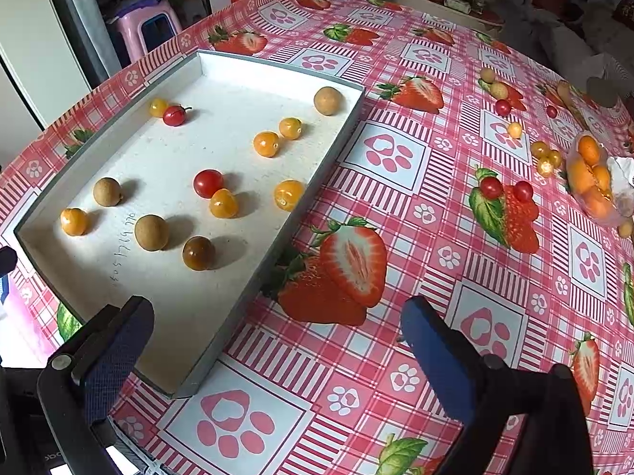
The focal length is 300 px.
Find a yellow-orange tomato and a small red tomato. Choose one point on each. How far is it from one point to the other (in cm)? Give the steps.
Yellow-orange tomato: pixel (287, 193), depth ≈ 20.5 cm
Small red tomato: pixel (207, 183), depth ≈ 21.6 cm
Gap in the image plane ≈ 6.0 cm
Depth gap = 21.6 - 20.5 = 1.1 cm
Distance = √(gap in the image plane² + depth gap²) = √(6.0² + 1.1²) = 6.1 cm
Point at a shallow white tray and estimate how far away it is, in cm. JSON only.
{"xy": [236, 96], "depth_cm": 30.4}
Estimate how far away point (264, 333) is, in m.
0.174
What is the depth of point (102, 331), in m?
0.073
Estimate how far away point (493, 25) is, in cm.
106.9
